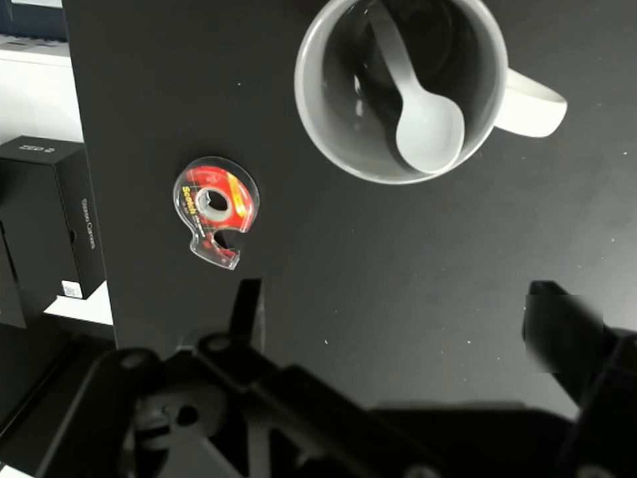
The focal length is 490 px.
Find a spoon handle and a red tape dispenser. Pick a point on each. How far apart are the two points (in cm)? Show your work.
Spoon handle: at (387, 35), depth: about 20.4 cm
Red tape dispenser: at (216, 194), depth: about 38.7 cm
Offset across the image: about 11.6 cm
Depth offset = 38.7 - 20.4 = 18.3 cm
Total distance = sqrt(offset across the image^2 + depth offset^2) = sqrt(11.6^2 + 18.3^2) = 21.7 cm
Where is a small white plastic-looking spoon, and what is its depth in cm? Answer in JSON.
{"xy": [432, 125], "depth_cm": 20.5}
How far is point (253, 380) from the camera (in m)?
0.097
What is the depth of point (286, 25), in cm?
31.2
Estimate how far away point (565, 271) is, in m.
0.365
